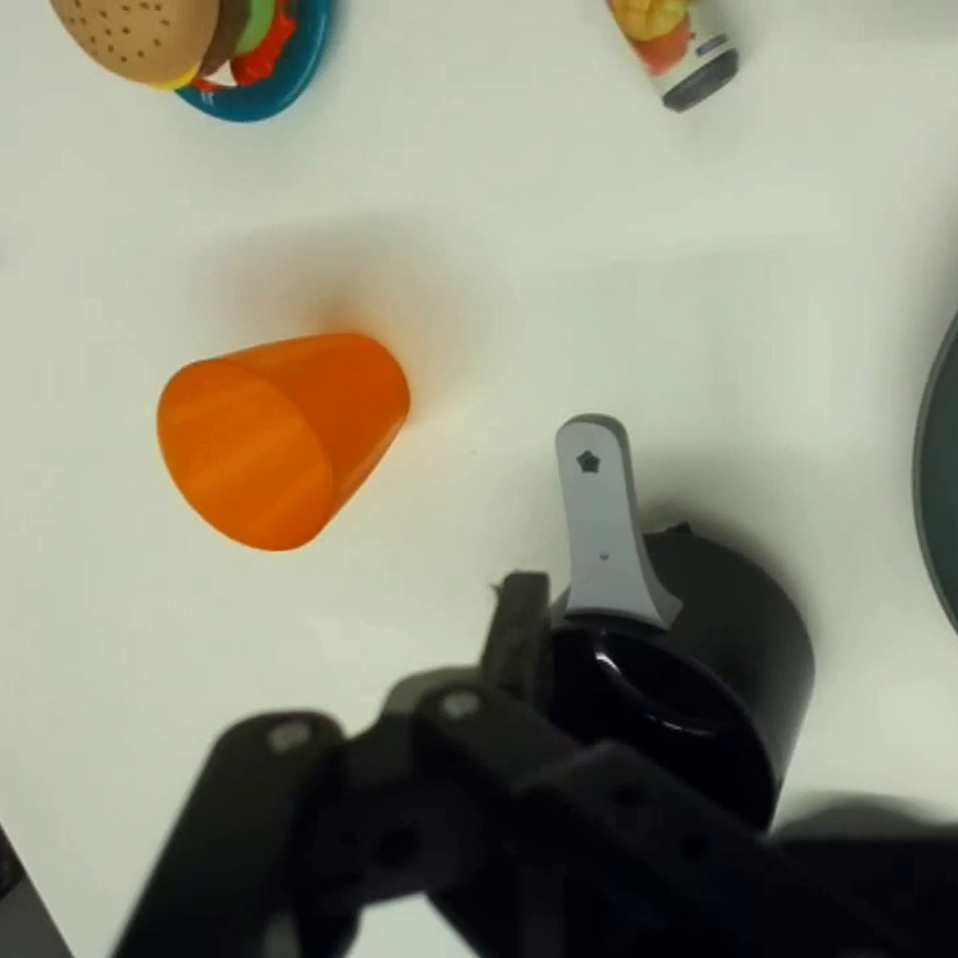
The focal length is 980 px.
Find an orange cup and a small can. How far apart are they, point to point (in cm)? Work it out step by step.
Orange cup: at (252, 470), depth: about 40.8 cm
Small can: at (696, 41), depth: about 29.8 cm
Offset in the image plane: about 22.0 cm
Depth offset = 40.8 - 29.8 = 11.0 cm
Total distance = sqrt(offset in the image plane^2 + depth offset^2) = sqrt(22.0^2 + 11.0^2) = 24.6 cm
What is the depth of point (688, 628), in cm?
33.2
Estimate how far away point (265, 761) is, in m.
0.10
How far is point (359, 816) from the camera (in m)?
0.11
